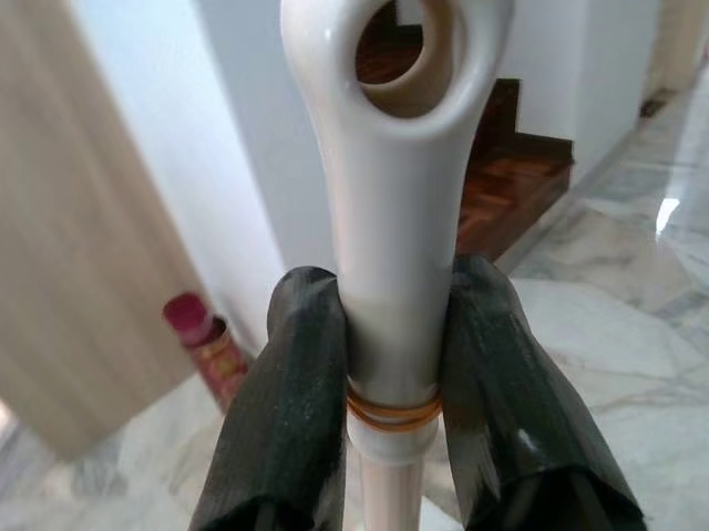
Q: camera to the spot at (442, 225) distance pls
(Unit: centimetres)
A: 7.1 centimetres from the camera.
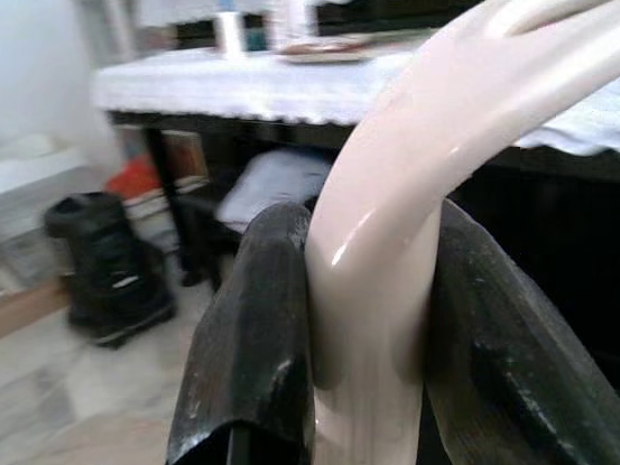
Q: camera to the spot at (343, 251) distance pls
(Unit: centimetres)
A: 6.2 centimetres from the camera.
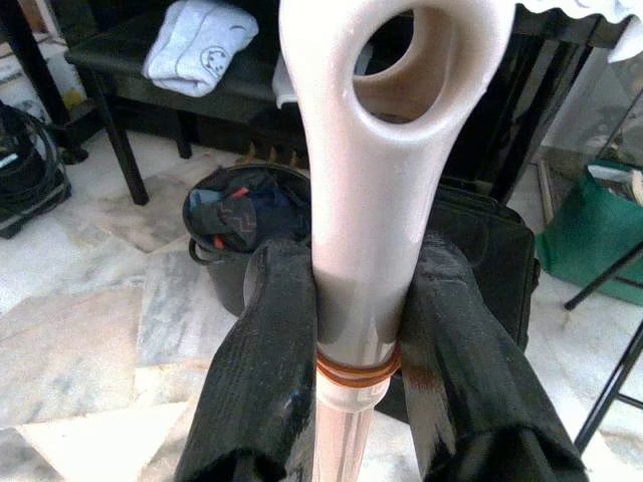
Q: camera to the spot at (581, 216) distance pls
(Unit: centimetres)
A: 108.3 centimetres from the camera.
